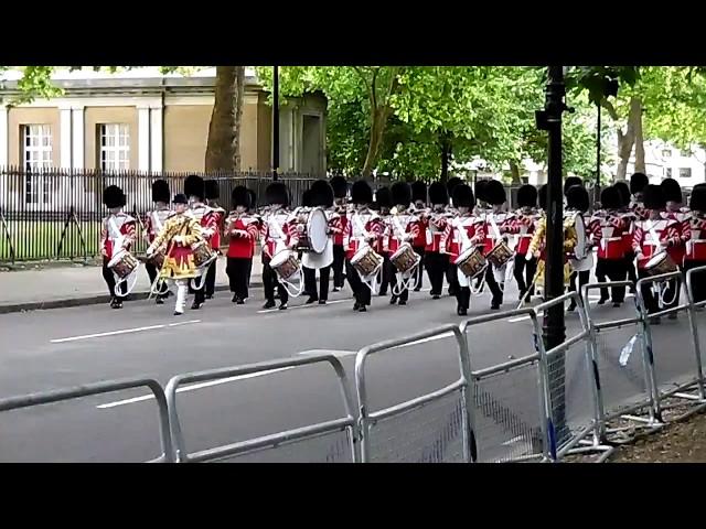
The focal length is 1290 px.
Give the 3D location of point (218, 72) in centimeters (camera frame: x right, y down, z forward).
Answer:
(-285, -409, 2734)

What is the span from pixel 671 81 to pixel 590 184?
15.1 meters

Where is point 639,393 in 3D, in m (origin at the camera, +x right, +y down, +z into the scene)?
(1.92, 0.87, 8.63)

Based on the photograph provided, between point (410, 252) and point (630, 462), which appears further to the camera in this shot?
point (410, 252)

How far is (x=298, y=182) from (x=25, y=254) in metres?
8.22

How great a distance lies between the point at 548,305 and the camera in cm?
736

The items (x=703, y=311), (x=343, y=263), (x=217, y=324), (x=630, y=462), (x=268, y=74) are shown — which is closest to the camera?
(x=630, y=462)

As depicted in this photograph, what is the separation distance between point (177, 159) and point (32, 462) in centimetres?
2632

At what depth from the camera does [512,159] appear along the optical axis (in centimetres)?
3891

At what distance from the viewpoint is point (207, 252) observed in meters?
16.5

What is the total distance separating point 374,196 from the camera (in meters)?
20.7

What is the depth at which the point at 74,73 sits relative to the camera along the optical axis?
1352 inches

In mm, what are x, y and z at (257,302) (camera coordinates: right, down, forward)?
(-1360, 542, 18328)

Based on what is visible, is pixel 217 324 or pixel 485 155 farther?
pixel 485 155

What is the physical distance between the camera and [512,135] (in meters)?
38.3

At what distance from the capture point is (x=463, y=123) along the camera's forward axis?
3453 cm

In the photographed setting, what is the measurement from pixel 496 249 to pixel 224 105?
473 inches

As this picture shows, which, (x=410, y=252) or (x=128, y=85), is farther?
(x=128, y=85)

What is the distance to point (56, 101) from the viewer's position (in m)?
33.6

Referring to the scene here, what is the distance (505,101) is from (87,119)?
11.7 metres

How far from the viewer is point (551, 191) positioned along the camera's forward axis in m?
8.18

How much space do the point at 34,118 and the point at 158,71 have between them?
4153mm

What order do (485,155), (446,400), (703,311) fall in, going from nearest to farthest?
(446,400) → (703,311) → (485,155)
